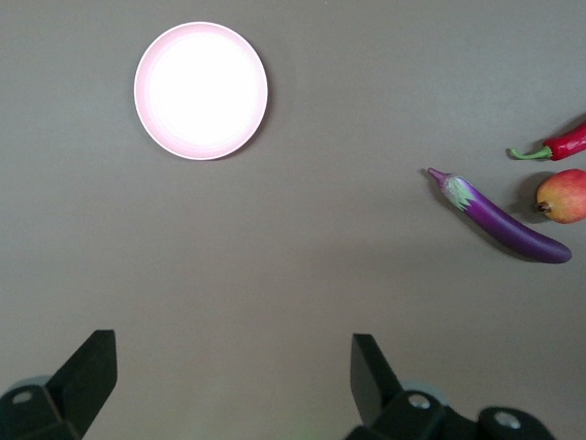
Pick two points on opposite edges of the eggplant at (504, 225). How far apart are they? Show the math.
Actual span ≈ 23.5 cm
Edges: (435, 179), (561, 263)
Apparent span = sqrt((561 - 435)^2 + (263 - 179)^2) = 151 px
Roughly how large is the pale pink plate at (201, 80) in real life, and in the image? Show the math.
Actual span ≈ 20.0 cm
Edges: (153, 42), (249, 139)
Apparent span = sqrt((249 - 153)^2 + (139 - 42)^2) = 136 px
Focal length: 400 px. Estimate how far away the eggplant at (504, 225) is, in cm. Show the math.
Distance = focal length * actual span / apparent span = 400 * 23.5 / 151 = 62.3 cm
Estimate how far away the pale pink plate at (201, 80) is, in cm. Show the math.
Distance = focal length * actual span / apparent span = 400 * 20.0 / 136 = 58.8 cm
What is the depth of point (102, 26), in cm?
60.8
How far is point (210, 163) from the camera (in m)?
0.63
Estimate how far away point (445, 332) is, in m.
0.65
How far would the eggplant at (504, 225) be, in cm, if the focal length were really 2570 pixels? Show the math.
Distance = focal length * actual span / apparent span = 2570 * 23.5 / 151 = 400.0 cm
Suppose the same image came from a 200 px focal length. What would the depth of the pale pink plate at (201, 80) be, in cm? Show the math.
Distance = focal length * actual span / apparent span = 200 * 20.0 / 136 = 29.4 cm
